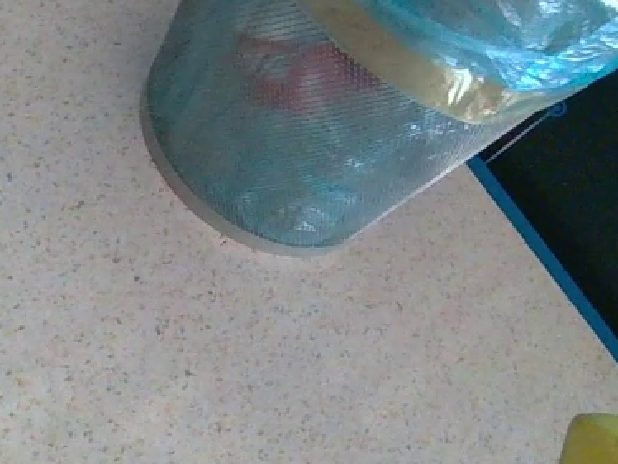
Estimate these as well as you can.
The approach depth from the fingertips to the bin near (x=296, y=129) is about 29 cm.
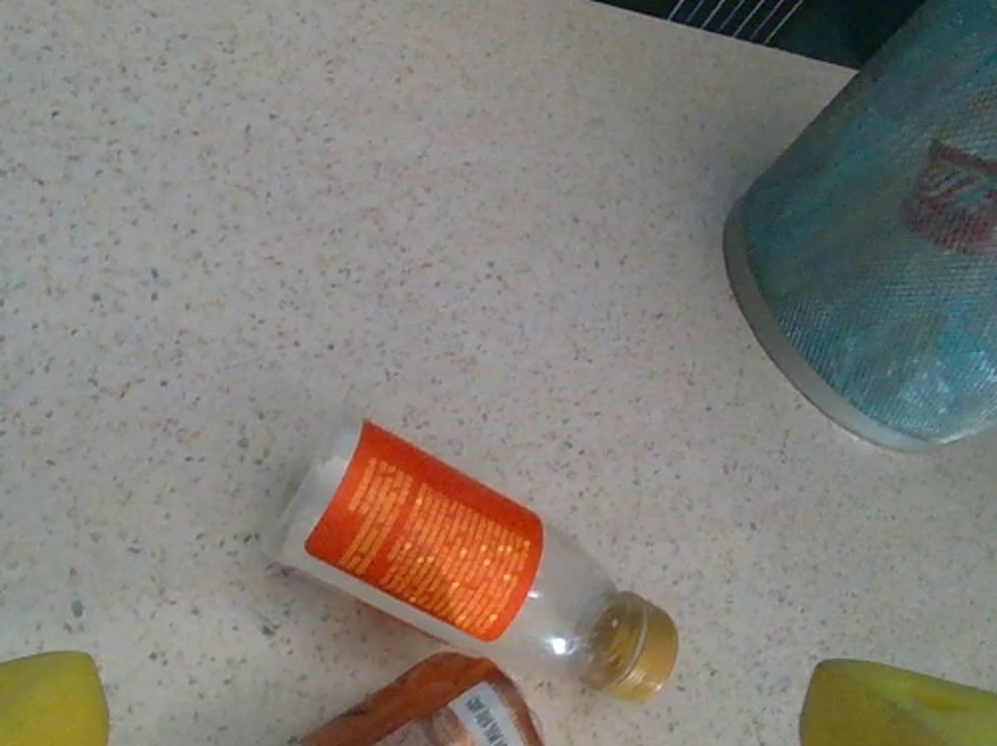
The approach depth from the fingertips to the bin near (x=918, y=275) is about 31 cm.
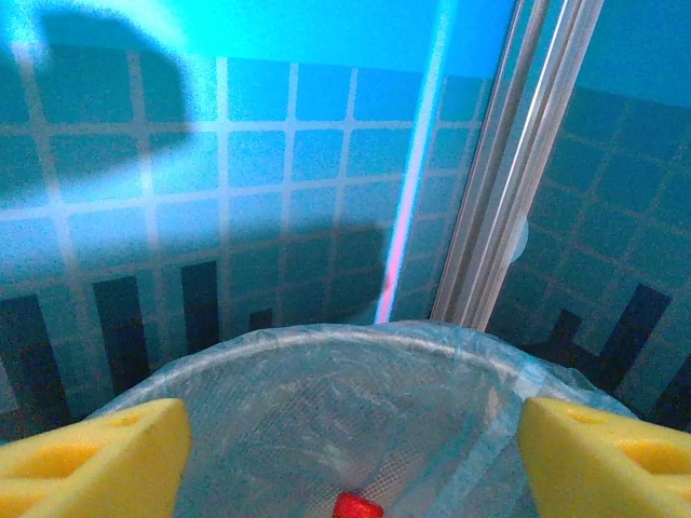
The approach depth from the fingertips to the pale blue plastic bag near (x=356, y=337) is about 11 cm.
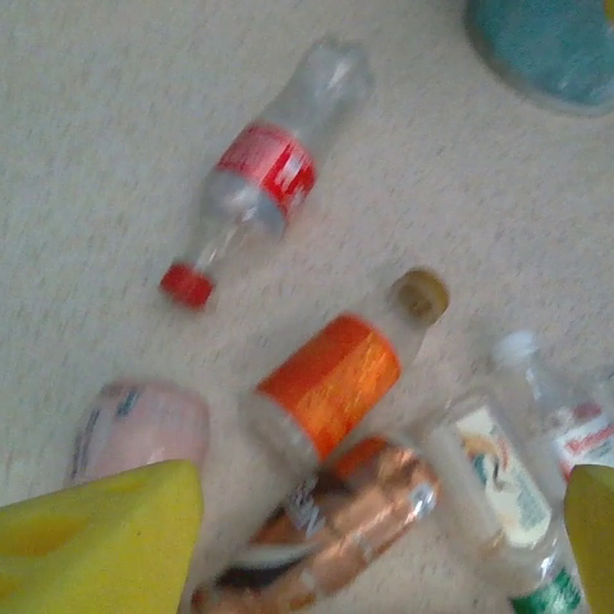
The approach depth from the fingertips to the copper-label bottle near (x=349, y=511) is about 11 cm.
